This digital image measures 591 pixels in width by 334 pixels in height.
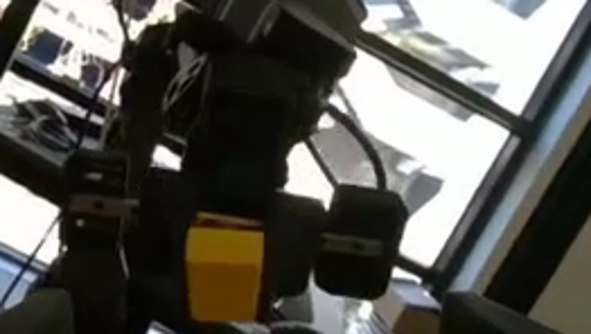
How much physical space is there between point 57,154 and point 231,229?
0.861 m

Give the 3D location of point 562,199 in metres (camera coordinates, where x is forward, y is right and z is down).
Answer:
(0.699, 0.236, 0.031)

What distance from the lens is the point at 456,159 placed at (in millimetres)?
3891

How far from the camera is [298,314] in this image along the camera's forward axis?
1.274 meters

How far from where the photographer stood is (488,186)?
3.926m

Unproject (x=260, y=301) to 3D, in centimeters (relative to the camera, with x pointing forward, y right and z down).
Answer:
(41.0, -2.1, 7.6)

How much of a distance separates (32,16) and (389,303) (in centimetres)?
289.1

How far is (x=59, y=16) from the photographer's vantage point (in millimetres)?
3214

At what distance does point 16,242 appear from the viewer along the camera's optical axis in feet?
10.571

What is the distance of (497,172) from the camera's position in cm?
391.9

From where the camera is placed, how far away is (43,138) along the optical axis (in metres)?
1.234

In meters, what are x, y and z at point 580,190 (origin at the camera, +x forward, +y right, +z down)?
(0.696, 0.250, 0.022)

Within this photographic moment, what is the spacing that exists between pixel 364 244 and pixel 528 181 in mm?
3509

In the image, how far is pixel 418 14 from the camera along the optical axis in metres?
3.734

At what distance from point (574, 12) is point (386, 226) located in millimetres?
3733

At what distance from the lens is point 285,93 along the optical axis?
46.9 centimetres
